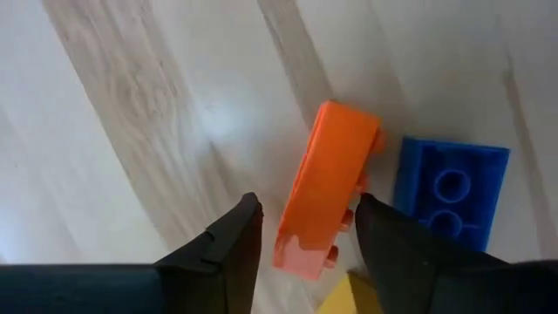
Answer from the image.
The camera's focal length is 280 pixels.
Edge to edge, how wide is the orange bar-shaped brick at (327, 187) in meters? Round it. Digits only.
0.02

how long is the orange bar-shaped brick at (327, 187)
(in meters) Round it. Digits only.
0.07

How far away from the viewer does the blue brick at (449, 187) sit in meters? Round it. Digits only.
0.10

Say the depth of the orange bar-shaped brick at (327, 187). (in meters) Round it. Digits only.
0.10

